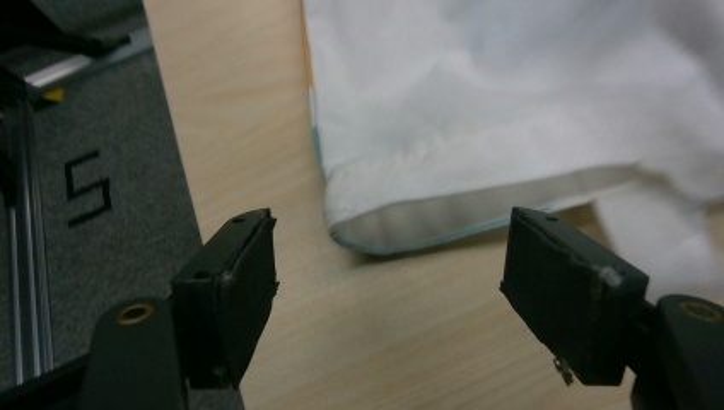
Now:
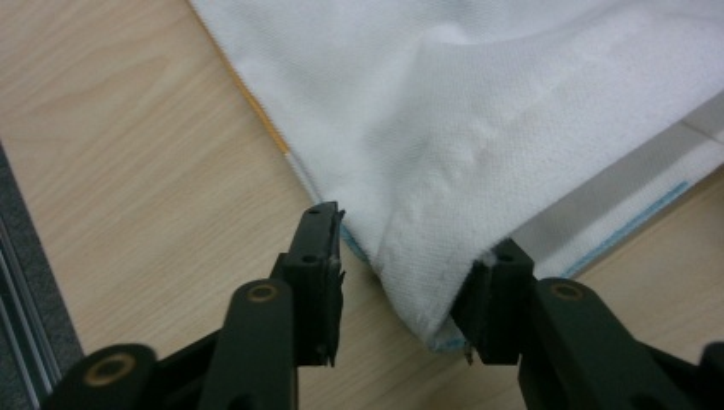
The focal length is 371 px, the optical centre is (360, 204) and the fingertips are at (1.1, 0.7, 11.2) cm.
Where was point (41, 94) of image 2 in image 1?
[211, 86]
